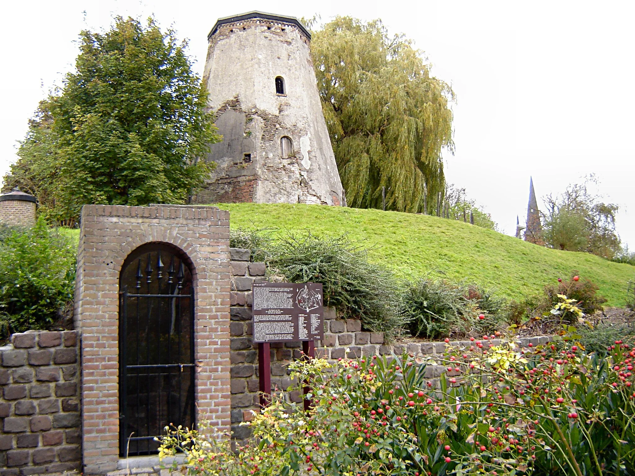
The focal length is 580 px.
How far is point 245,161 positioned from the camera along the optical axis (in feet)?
72.7

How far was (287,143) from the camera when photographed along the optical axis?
894 inches

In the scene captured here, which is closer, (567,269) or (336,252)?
(336,252)

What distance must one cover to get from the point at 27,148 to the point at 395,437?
91.6 feet

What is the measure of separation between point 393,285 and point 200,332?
3.98 m

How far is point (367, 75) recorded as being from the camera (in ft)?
86.1

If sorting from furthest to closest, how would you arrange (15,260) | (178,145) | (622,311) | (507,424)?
(178,145) > (622,311) > (15,260) > (507,424)

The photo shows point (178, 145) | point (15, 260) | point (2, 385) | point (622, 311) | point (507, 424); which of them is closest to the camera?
point (507, 424)

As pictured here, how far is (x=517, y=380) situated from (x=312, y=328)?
13.0ft

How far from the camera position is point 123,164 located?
16.3 metres

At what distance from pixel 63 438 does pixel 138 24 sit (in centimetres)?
1593

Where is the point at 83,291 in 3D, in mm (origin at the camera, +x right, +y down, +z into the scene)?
(-2648, 609, 6547)

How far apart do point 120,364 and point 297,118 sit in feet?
56.9

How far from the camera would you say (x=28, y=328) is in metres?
8.02

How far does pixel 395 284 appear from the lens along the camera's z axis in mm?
10234

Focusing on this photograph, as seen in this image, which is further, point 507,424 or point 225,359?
point 225,359

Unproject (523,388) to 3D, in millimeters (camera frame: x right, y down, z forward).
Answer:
(1473, 1078, 4141)

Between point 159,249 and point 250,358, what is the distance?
6.22ft

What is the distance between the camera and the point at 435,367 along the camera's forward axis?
9.09 m

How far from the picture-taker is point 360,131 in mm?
26891

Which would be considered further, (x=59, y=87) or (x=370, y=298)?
(x=59, y=87)

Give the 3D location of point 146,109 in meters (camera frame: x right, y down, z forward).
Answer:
(-5.23, -3.93, 17.67)

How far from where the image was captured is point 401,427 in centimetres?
395
